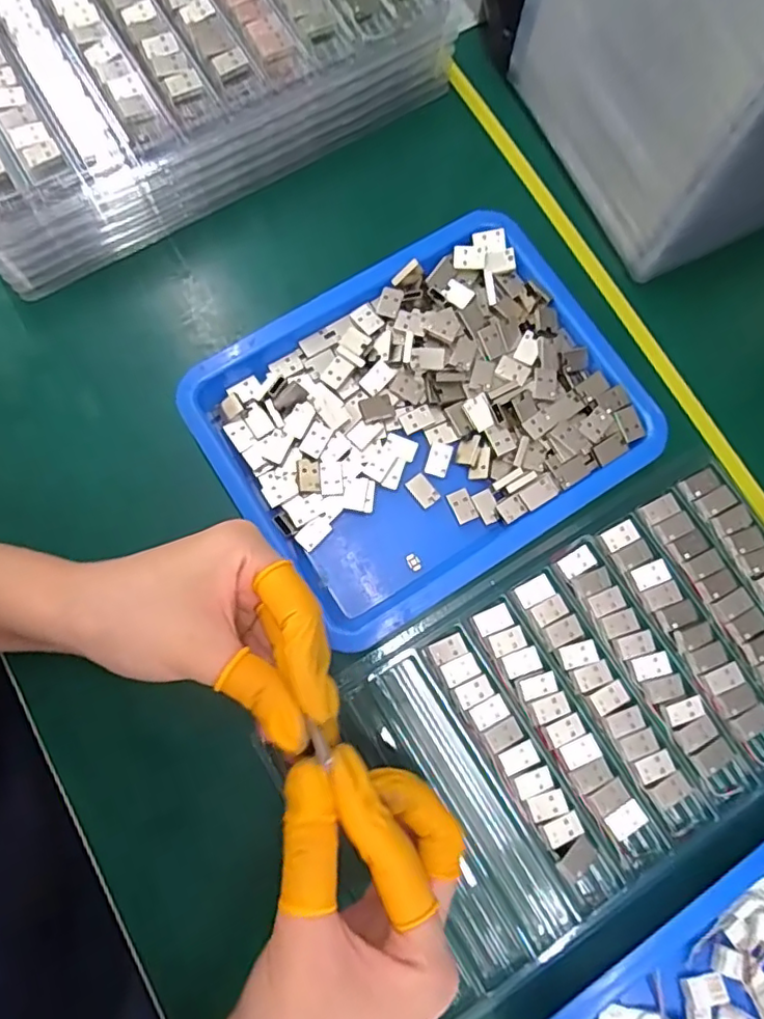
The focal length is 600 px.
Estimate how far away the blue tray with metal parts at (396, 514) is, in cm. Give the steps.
Endpoints: (253, 524), (580, 305)
True size ≈ 21.5 cm
Size in pixels = sqrt((580 - 253)^2 + (524 - 305)^2) = 394 px
Depth = focal length * true size / size in pixels = 600 * 21.5 / 394 = 32.7 cm
